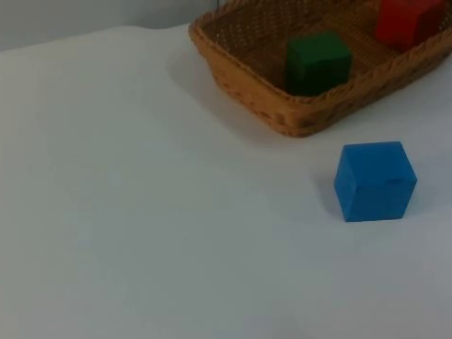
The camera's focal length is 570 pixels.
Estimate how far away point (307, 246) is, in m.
0.50
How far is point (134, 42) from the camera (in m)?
0.72
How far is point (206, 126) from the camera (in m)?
0.61
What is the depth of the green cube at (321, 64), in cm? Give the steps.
Actual size ≈ 6.4 cm
Endpoints: (286, 64), (351, 64)
Apparent size = 351 − 286 = 65 px
Depth = focal length × actual size ÷ apparent size = 570 × 6.4 ÷ 65 = 56.1 cm
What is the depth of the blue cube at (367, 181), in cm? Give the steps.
Actual size ≈ 7.1 cm
Endpoints: (334, 184), (416, 179)
Apparent size = √((416 − 334)² + (184 − 179)²) = 82 px
Depth = focal length × actual size ÷ apparent size = 570 × 7.1 ÷ 82 = 49.4 cm
